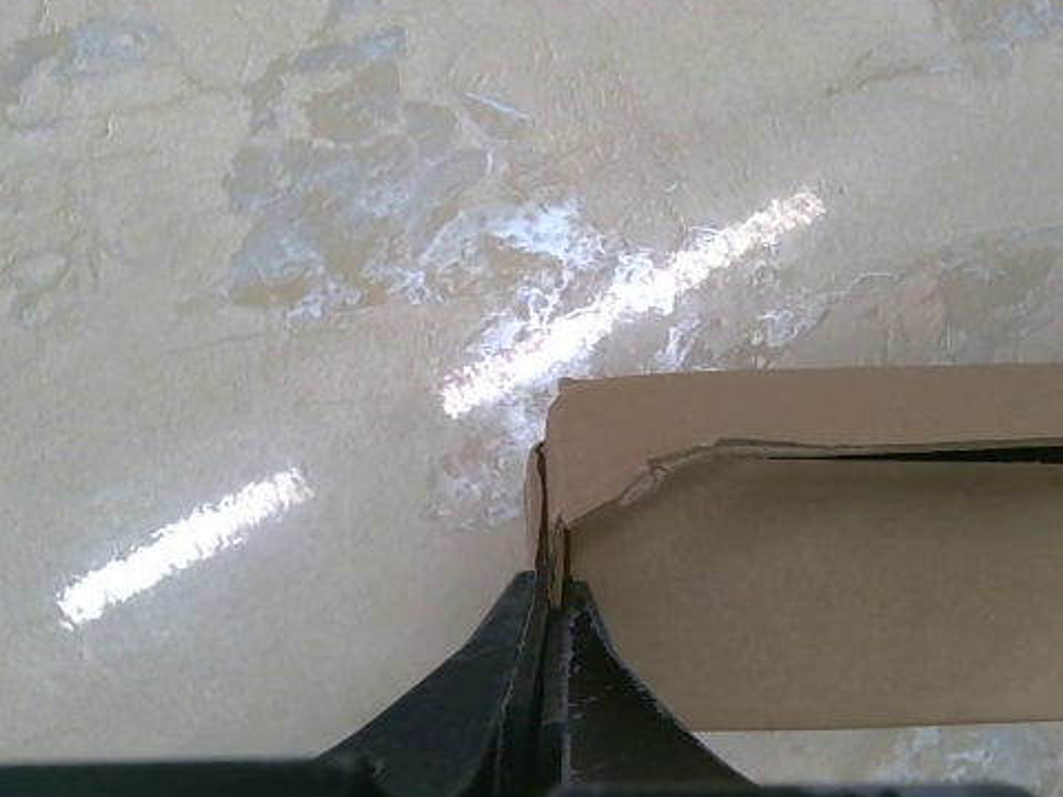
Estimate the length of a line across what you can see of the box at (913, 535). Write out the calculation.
Actual size ≈ 6.7 cm
Opposite edges: (910, 370), (918, 723)
Size in the image = sqrt((918 - 910)^2 + (723 - 370)^2) = 353 px
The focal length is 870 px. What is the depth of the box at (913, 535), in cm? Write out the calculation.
Depth = focal length * actual size / size in the image = 870 * 6.7 / 353 = 16.5 cm
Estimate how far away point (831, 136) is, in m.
0.257
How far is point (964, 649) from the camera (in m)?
0.166
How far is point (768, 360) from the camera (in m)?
0.252
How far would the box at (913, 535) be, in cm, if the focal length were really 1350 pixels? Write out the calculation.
Depth = focal length * actual size / size in the image = 1350 * 6.7 / 353 = 25.6 cm
